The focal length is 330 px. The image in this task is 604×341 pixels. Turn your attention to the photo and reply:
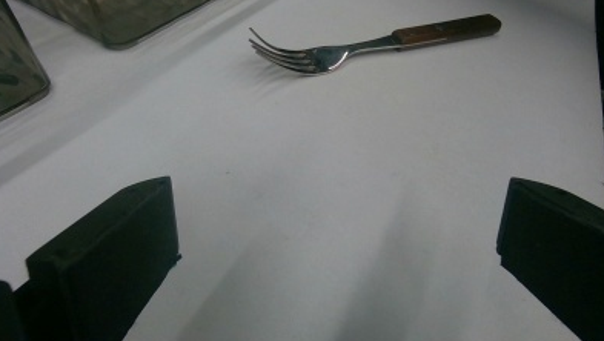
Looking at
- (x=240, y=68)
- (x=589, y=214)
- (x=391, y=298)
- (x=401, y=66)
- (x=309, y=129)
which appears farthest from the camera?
(x=401, y=66)

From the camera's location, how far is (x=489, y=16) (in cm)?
25.5

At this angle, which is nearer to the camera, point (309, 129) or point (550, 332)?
point (550, 332)

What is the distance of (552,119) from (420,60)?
0.088 meters

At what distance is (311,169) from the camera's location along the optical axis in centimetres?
15.6

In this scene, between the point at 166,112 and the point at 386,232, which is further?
the point at 166,112

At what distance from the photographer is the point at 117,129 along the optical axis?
155mm

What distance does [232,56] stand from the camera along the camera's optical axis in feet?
0.650

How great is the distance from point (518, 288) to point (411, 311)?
49 mm

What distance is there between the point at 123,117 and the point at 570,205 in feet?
0.563

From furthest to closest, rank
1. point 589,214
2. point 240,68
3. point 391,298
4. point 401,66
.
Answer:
point 401,66 > point 240,68 > point 391,298 > point 589,214

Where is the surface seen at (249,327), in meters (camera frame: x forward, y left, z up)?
(0.113, 0.018, -0.053)

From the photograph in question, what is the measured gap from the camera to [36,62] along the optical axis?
0.504 ft

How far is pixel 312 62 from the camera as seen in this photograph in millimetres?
198

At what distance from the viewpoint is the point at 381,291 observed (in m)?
0.126

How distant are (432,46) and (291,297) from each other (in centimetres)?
20.1

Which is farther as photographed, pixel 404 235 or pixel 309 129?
pixel 309 129

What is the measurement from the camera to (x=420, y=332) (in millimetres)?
119

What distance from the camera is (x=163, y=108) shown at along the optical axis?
0.166 meters

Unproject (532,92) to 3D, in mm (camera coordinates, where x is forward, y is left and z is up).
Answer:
(216, -152, 51)

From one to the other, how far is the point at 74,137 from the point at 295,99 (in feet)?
0.351

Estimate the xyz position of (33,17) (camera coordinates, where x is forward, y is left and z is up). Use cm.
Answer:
(19.5, 15.8, 9.0)

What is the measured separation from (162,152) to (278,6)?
0.488ft
